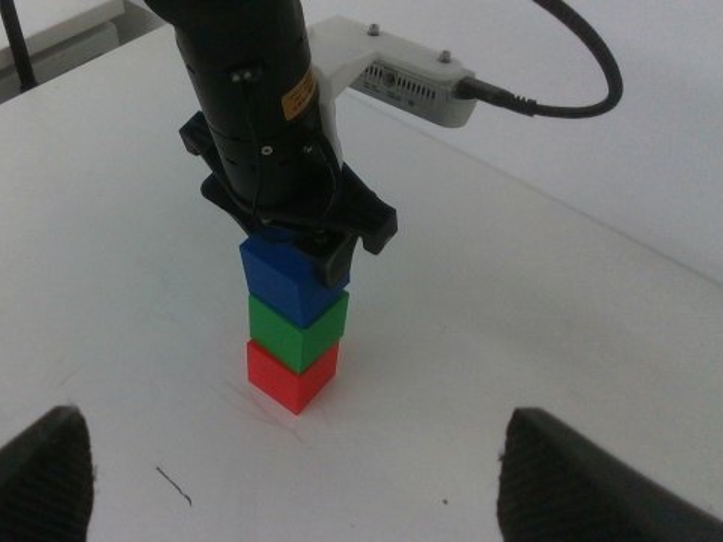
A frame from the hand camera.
<question>Check: the thin dark scratch near (175, 485) lies to the left of the end effector? (yes/no)</question>
<answer>yes</answer>
<question>Do the fingers need to come up or go down in the wrist cam's view to aim at the thin dark scratch near (175, 485)?</question>
<answer>down</answer>
